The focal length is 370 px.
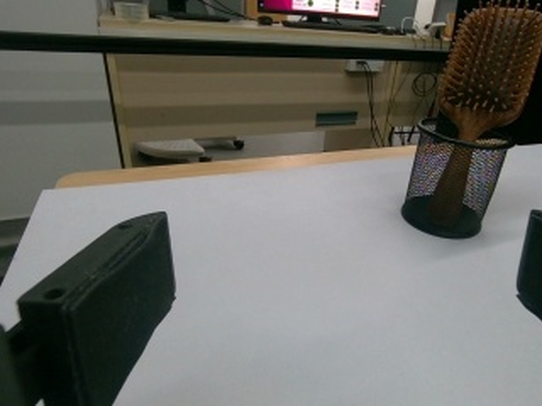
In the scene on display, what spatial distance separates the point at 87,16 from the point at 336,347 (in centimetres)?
129.7

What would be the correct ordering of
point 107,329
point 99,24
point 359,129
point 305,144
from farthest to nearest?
point 305,144, point 359,129, point 99,24, point 107,329

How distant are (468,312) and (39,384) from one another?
27.2 centimetres

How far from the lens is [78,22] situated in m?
1.170

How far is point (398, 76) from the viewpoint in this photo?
1.637 meters

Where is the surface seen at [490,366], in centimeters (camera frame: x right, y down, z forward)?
(13.6, 10.2, 21.5)

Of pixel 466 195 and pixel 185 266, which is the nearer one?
pixel 185 266

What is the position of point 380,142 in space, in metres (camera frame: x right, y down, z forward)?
(0.543, -0.298, 1.779)

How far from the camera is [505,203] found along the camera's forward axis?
16.36 inches

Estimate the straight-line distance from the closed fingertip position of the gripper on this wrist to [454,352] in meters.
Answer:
0.173

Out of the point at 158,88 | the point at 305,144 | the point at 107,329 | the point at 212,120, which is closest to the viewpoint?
the point at 107,329

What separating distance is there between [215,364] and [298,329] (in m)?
0.057

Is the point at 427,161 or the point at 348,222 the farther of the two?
the point at 348,222

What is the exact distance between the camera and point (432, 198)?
0.340 m

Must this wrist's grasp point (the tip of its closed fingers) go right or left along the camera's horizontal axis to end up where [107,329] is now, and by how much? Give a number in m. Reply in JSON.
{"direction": "left", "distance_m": 0.049}

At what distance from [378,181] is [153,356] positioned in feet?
1.102

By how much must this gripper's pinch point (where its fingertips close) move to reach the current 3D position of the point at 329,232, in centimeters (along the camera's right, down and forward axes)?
(3.6, 2.1, 23.9)

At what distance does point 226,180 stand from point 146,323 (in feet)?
1.219

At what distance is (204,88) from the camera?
4.679ft

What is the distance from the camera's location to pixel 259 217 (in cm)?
37.4

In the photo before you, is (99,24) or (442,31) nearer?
(99,24)

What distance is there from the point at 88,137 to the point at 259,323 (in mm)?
1292

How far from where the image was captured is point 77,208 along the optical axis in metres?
0.377

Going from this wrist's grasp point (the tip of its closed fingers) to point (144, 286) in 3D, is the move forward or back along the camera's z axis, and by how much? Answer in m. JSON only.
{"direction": "back", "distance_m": 0.031}

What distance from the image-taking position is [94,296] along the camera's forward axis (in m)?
0.064

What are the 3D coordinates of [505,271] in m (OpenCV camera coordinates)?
(0.203, 0.060, 0.299)

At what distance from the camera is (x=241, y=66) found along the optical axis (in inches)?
56.06
